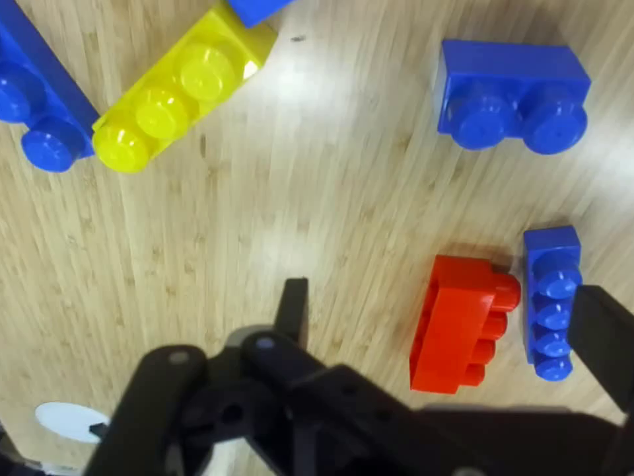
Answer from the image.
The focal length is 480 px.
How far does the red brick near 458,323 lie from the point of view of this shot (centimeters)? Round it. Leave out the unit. 33
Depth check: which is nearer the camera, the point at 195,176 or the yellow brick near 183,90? yellow brick near 183,90
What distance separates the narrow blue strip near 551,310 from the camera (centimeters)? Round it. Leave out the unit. 30
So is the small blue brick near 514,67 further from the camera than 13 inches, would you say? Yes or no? No.
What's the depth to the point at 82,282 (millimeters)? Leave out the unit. 408
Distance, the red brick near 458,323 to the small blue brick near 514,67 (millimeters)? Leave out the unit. 180
